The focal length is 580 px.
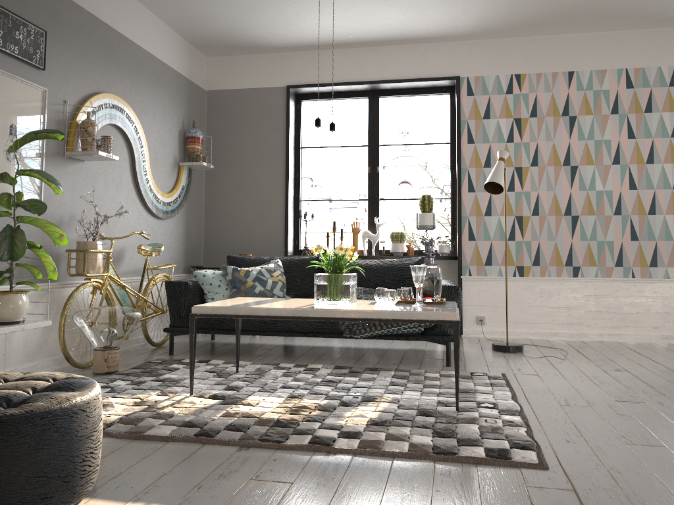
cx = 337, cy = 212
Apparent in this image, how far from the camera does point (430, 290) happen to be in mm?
3460

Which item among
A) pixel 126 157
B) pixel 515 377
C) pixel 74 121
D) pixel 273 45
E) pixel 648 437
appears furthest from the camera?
pixel 273 45

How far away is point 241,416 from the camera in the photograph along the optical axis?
109 inches

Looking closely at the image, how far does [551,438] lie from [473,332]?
3.23 m

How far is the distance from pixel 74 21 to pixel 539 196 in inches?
171

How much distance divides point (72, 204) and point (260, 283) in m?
1.54

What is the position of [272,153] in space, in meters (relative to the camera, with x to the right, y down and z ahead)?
(-0.70, -0.64, 6.29)

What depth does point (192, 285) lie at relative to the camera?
4652 mm

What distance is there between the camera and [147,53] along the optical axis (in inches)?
206

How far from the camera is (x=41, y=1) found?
3.90m

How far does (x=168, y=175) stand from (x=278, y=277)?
5.40 feet

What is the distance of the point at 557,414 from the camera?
291 centimetres

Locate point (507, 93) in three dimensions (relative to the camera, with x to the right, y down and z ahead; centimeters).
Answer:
(172, -120, 585)

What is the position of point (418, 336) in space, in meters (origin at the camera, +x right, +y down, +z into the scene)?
(0.59, 0.89, 4.21)

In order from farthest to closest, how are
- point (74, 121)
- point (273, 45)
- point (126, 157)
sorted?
point (273, 45), point (126, 157), point (74, 121)

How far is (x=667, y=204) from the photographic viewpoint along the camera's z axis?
5.49m

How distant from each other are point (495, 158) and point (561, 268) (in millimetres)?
1250

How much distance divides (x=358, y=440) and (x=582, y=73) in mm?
4658

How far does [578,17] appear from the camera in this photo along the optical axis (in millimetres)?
5370

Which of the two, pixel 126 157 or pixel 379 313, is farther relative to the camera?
pixel 126 157

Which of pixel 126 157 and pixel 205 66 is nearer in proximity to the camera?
pixel 126 157

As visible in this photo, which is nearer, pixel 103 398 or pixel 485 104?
pixel 103 398

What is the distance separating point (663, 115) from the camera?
219 inches
